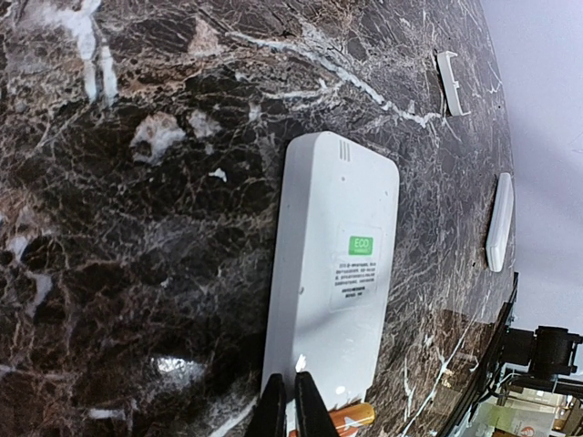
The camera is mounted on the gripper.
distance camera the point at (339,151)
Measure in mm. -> It's about 102 mm away.
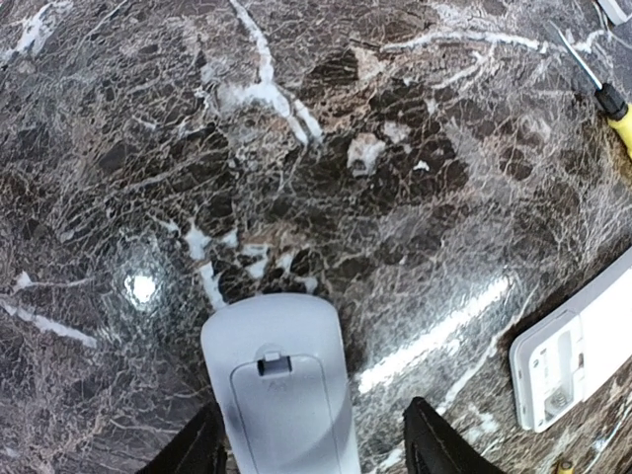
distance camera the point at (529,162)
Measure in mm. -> It's about 126 mm away.
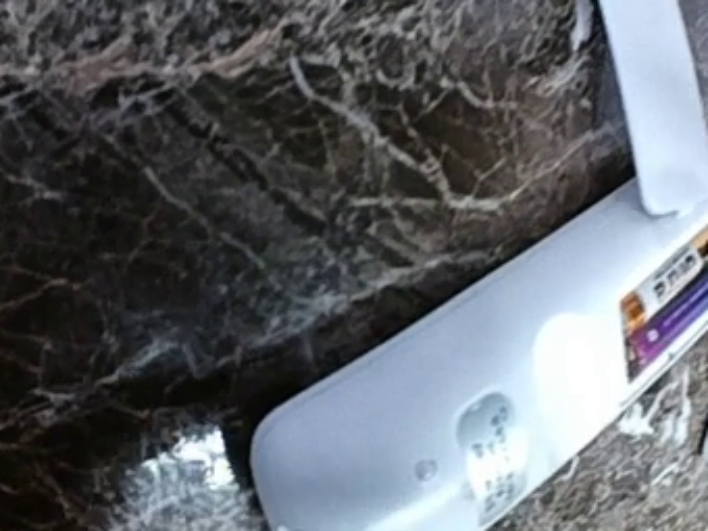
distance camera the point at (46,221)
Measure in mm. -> It's about 92 mm away.
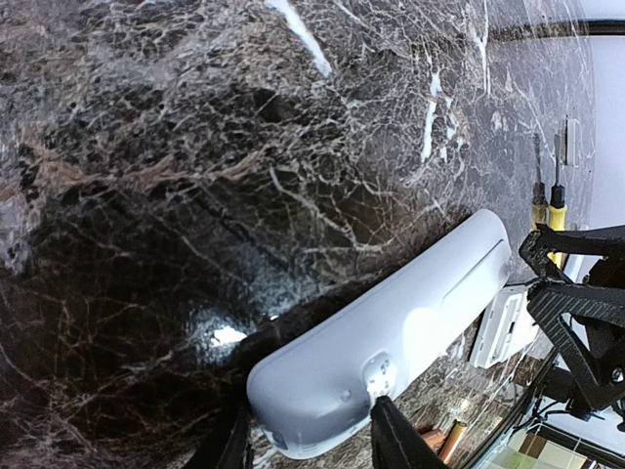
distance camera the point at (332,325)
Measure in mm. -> It's about 99 mm away.
